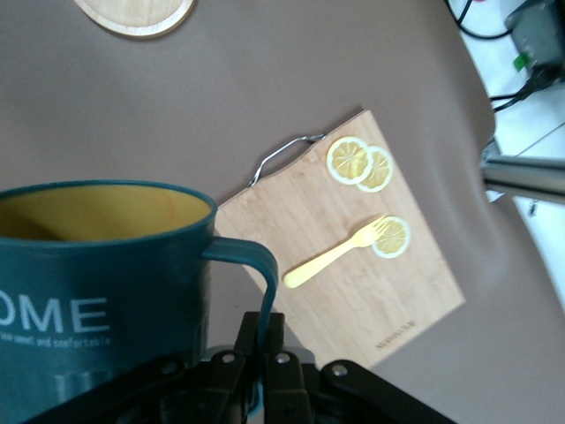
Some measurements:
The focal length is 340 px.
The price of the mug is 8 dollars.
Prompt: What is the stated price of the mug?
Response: The stated price of the mug is 8 dollars.

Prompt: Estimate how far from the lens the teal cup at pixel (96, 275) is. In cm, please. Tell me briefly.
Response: About 8.8 centimeters.

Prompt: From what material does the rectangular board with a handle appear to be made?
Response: The board appears to be made of light-coloured wood.

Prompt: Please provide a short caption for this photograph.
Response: Mug beside a board with lemon slices

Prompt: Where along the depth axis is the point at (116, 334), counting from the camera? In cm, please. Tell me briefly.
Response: About 9.5 centimeters.

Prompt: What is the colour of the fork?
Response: Pale yellow

